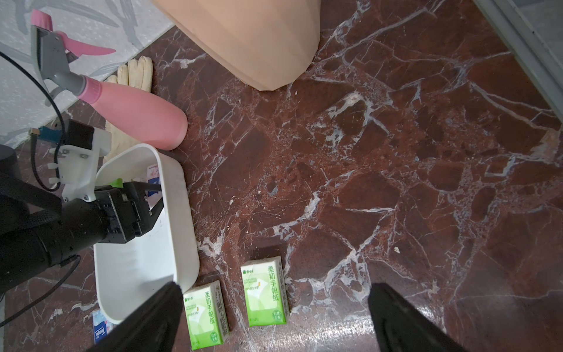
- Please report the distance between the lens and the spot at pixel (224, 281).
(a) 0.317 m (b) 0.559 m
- (a)
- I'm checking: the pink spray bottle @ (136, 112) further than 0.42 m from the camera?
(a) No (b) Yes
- (a)
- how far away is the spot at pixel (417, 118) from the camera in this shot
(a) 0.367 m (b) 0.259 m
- (b)
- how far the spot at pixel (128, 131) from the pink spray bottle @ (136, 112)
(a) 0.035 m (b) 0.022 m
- (a)
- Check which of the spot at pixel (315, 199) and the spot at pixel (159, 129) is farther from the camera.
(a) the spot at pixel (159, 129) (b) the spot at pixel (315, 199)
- (a)
